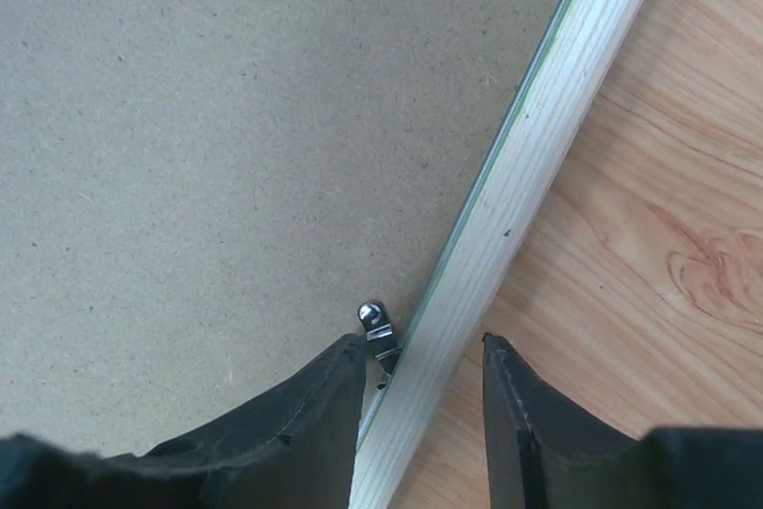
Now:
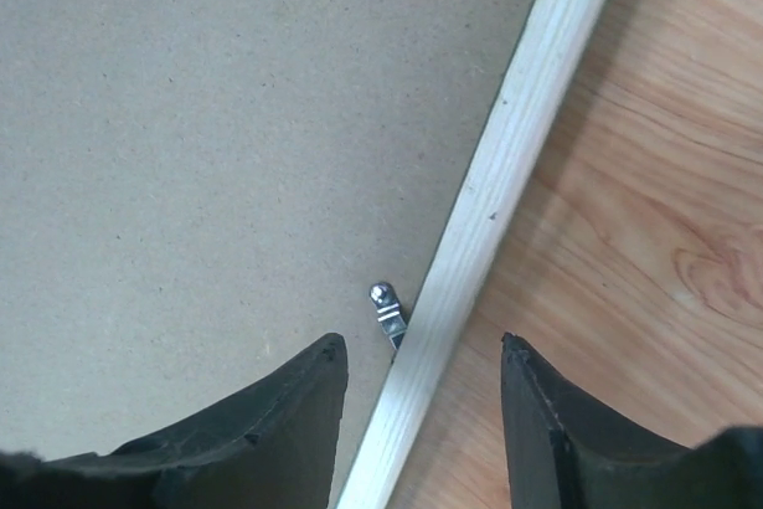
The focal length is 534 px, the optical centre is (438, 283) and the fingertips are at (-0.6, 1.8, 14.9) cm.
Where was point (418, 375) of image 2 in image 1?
[418, 394]
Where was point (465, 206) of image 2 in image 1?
[478, 222]
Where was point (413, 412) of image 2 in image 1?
[410, 434]
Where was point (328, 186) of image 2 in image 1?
[315, 194]
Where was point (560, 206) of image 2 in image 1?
[562, 209]
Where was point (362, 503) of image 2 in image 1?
out of view
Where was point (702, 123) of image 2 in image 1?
[699, 130]
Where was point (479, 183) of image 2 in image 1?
[494, 198]
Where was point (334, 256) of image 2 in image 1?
[318, 271]
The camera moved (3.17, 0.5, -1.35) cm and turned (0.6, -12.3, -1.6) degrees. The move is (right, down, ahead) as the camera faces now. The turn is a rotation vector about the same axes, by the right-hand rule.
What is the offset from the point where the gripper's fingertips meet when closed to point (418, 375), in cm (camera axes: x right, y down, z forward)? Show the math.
In image 1: (418, 394)
Lens distortion: small
Without the rotation = (418, 394) rotated by (-0.6, 12.3, 1.6) degrees = (530, 403)
Parallax in x = 530 - 418 = 112 px
Pixels from centre = 530 - 438 = 92 px
Depth = (focal length × move right - pixels from centre × move ahead) / parallax = (534 × 3.17 - 92 × (-1.35)) / 112 = (1692.78 - (-124.2)) / 112 = 1816.98 / 112 = 16.2 cm
Right of the camera = (x - centre x) × depth / focal length = (418 - 438) × 16.2 / 534 = -0.6 cm
Down from the camera = (y - centre y) × depth / focal length = (375 - 283) × 16.2 / 534 = 2.8 cm
Offset = (right, down, depth) - fingertips = (-0.6, 2.8, 16.2) - (-0.6, 1.8, 14.9) = (0.0, 1.0, 1.3) cm
If I closed now, would that point be between the fingertips? maybe
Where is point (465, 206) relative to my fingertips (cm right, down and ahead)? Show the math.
In image 1: (478, 222)
Lens distortion: small
Without the rotation = (478, 222) rotated by (-0.6, 12.3, 1.6) degrees = (599, 228)
Parallax in x = 599 - 465 = 134 px
Pixels from centre = 599 - 438 = 161 px
Depth = (focal length × move right - pixels from centre × move ahead) / parallax = (534 × 3.17 - 161 × (-1.35)) / 134 = (1692.78 - (-217.35)) / 134 = 1910.13 / 134 = 14.3 cm
Right of the camera = (x - centre x) × depth / focal length = (465 - 438) × 14.3 / 534 = 0.7 cm
Down from the camera = (y - centre y) × depth / focal length = (206 - 283) × 14.3 / 534 = -2.1 cm
Offset = (right, down, depth) - fingertips = (0.7, -2.1, 14.3) - (-0.6, 1.8, 14.9) = (1.3, -3.9, -0.6) cm
If I closed now, would that point be between the fingertips? no
